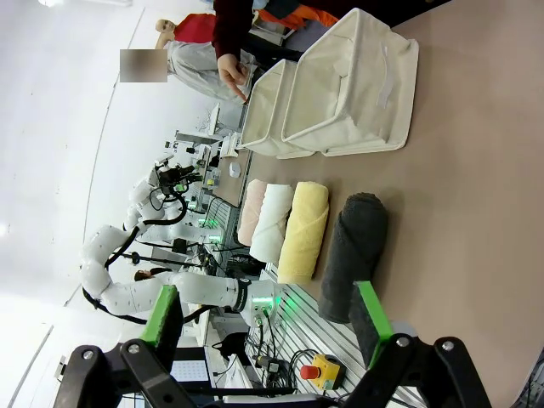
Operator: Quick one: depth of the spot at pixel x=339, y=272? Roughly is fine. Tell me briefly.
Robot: Depth: 0.5 m.
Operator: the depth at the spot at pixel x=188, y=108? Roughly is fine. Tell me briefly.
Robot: I'd estimate 4.5 m.
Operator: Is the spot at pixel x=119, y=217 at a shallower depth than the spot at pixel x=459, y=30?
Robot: no
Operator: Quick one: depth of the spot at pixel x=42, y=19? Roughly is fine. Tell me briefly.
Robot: About 3.3 m.
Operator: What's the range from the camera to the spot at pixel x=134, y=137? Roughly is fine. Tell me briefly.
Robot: I'd say 4.4 m.
